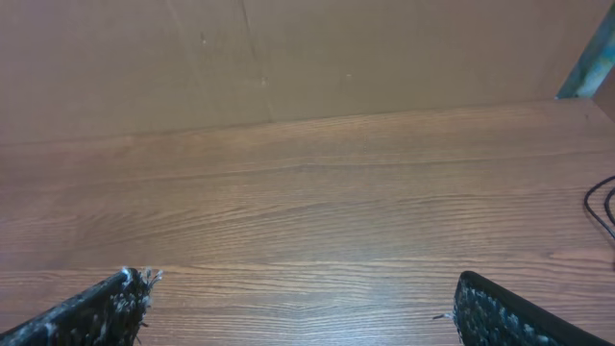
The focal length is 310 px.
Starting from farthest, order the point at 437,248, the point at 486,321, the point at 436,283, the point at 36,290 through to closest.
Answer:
the point at 36,290
the point at 437,248
the point at 436,283
the point at 486,321

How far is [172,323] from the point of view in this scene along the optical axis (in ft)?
1.598

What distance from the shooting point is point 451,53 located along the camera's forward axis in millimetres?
640

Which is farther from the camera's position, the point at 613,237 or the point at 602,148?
the point at 602,148

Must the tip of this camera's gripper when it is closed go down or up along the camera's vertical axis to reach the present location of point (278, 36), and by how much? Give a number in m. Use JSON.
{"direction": "up", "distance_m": 0.307}

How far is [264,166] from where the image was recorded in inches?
27.03

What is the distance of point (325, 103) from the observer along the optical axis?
74.0cm

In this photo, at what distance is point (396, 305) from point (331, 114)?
46.0 cm

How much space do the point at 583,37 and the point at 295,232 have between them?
0.678 meters

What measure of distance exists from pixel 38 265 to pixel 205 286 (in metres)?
0.350

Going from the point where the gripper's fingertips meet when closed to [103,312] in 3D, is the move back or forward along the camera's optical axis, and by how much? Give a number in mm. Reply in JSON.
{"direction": "back", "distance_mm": 21}

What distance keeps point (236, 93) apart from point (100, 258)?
1.438ft

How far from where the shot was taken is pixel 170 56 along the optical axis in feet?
2.177

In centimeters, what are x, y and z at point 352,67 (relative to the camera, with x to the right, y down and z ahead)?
(10.3, -22.3, 67.1)

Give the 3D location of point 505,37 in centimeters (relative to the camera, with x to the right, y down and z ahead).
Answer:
(40.0, -26.5, 61.3)

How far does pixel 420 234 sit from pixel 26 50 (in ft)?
2.899

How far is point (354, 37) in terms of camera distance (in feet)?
2.042

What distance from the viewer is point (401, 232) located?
1.769 feet

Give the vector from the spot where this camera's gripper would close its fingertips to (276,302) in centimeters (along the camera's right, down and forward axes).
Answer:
(-4.4, 17.0, 39.4)

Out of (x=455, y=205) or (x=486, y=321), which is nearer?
(x=486, y=321)

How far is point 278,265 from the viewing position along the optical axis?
1.733ft

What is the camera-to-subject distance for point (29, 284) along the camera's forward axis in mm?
567

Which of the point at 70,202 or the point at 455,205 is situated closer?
the point at 455,205

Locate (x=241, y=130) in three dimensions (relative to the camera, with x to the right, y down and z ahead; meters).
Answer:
(-0.157, -0.103, 0.779)

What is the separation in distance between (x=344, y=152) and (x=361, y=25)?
10.09 inches

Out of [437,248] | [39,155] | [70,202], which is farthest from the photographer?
[39,155]

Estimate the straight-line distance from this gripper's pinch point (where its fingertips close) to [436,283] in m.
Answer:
0.452
